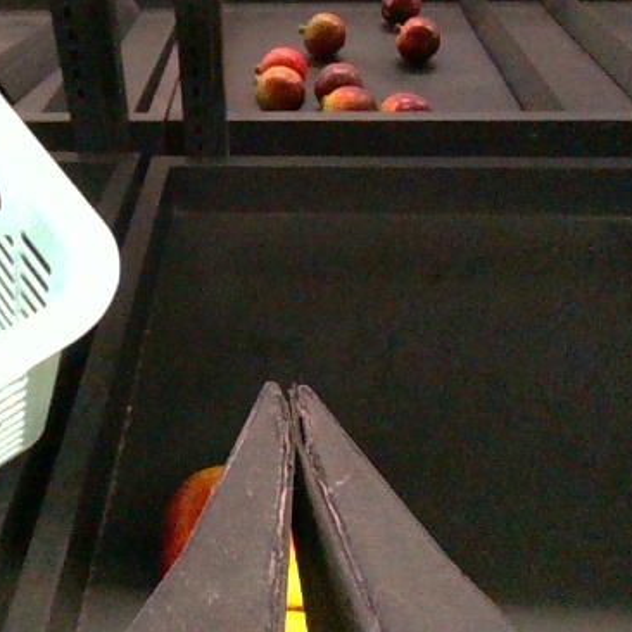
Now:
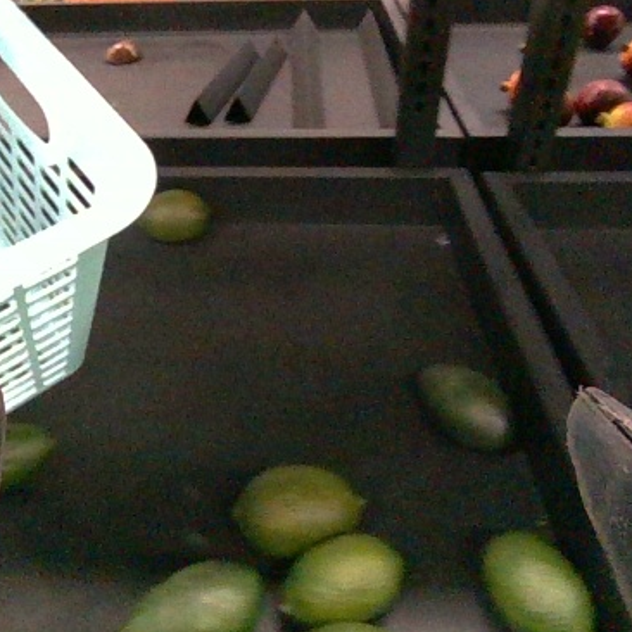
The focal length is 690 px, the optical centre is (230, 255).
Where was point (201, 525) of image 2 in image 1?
hidden
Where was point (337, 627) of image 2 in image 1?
out of view
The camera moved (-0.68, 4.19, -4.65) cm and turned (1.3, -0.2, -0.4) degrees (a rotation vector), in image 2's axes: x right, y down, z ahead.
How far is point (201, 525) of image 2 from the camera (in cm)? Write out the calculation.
Match in image 1: hidden, so can't triangulate
Estimated depth ≈ 53.7 cm
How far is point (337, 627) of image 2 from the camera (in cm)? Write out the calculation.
Match in image 1: out of view, so can't triangulate
Estimated depth ≈ 43.6 cm
